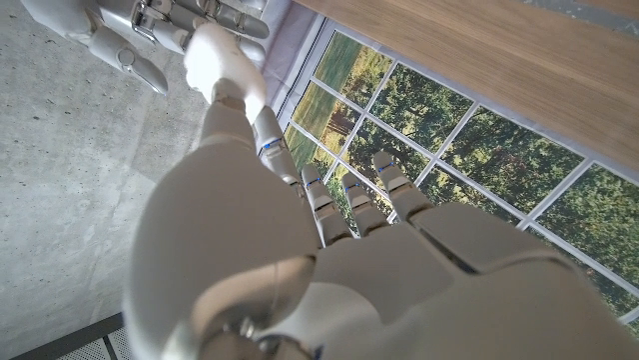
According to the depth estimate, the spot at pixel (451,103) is 480mm from the camera.
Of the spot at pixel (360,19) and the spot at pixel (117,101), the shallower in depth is the spot at pixel (360,19).
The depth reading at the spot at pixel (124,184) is 791mm.
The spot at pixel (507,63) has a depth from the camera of 322mm.
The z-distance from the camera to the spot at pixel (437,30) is 357mm.
